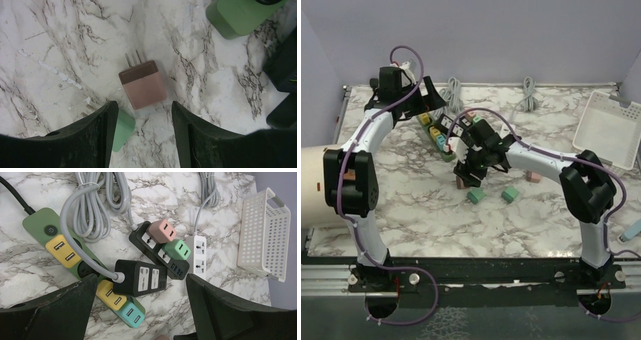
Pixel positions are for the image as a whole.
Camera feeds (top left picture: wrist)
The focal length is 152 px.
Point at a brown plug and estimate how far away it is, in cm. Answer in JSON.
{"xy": [143, 85], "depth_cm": 15.7}
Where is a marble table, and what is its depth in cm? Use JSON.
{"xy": [52, 42], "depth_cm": 17.9}
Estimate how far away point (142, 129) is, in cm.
19.8
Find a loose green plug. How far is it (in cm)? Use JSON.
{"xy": [122, 131], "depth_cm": 17.1}
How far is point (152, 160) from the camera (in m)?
0.207
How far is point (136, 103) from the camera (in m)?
0.164
